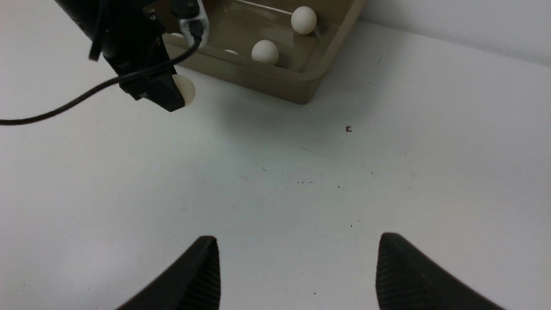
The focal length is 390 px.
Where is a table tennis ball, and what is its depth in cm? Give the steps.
Location: (303, 17)
Opposite edges: (291, 20), (316, 20)
Span in the image = 316 - 291 = 25 px
Physical span: about 3.9 cm
Distance = focal length * physical span / span in the image = 390 * 3.9 / 25 = 60.8 cm
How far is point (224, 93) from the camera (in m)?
0.58
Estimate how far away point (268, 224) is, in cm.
46.9
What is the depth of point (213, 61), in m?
0.54
